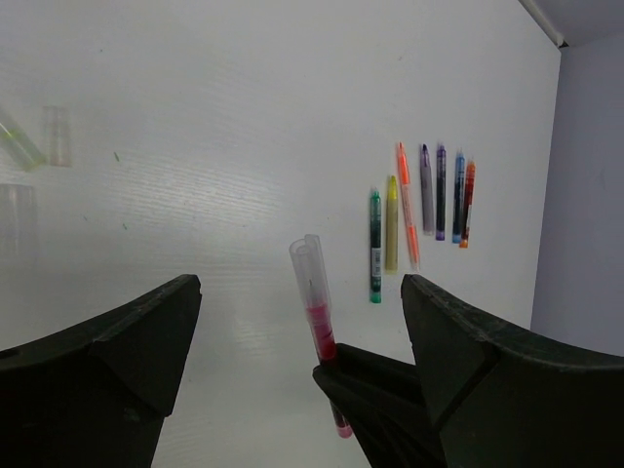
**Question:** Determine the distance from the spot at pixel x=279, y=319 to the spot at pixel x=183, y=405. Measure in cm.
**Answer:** 9.6

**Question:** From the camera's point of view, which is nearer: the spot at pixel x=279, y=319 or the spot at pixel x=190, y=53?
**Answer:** spot at pixel x=190, y=53

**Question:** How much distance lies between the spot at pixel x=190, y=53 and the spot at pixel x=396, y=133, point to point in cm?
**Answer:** 22.5

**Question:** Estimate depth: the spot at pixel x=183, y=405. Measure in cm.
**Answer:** 27.2

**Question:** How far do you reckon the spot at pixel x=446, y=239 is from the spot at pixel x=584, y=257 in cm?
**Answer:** 37.0

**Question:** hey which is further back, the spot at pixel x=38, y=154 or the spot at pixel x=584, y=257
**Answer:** spot at pixel x=584, y=257

